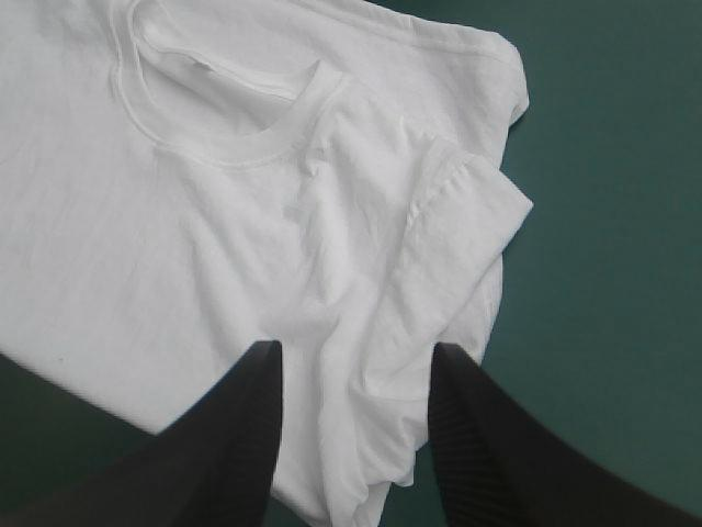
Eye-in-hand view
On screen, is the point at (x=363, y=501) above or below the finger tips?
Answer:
Below
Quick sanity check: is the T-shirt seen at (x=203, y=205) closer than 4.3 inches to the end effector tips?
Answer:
No
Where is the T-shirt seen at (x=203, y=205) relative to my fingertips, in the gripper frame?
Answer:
Left by 3.9 inches, then down by 1.4 inches, then forward by 9.6 inches
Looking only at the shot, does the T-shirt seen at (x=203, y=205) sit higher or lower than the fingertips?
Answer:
Higher
